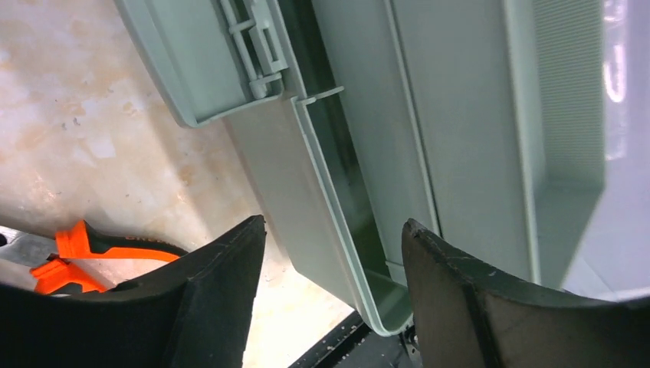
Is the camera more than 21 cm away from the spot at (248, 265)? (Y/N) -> N
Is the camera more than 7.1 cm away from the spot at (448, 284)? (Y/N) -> Y
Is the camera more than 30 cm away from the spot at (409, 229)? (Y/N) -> N
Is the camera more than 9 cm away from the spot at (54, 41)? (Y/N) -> Y
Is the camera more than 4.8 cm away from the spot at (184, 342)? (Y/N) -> Y
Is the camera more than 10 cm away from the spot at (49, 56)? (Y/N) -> Y
